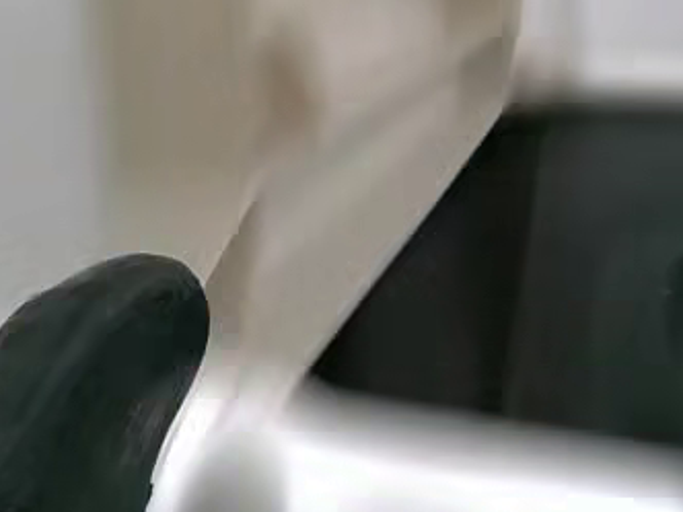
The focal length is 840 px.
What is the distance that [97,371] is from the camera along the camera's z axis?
75 millimetres

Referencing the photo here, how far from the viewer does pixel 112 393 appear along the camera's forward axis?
77 mm

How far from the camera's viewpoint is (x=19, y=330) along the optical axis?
7.6 centimetres

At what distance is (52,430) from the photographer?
6.8 cm

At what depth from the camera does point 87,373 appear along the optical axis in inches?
2.88

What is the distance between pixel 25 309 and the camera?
80 mm

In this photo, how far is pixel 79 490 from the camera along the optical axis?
70 mm

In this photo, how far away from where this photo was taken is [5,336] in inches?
2.96

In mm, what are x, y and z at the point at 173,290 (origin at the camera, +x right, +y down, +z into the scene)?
(-18, 4, 93)

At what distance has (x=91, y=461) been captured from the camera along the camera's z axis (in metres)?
0.073
